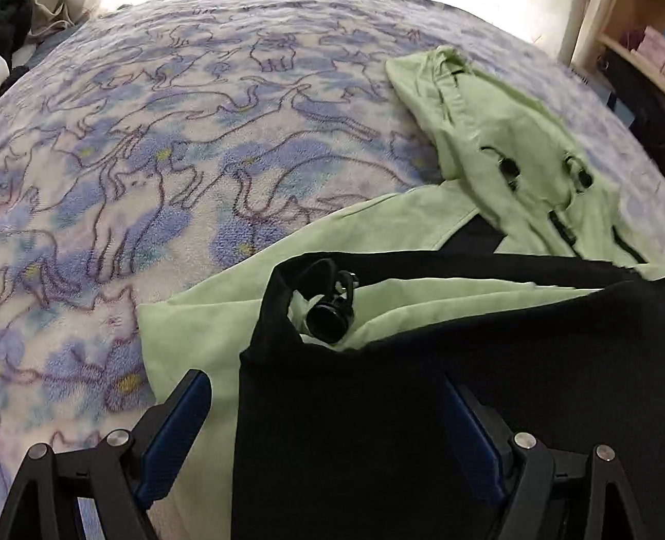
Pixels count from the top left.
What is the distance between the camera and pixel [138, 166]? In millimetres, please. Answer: It's about 201 mm away.
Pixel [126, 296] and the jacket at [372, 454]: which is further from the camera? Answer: Pixel [126, 296], by depth.
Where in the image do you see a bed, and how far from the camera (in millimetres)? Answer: [115, 199], 183 mm
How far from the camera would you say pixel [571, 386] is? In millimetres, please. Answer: Roughly 123 mm.
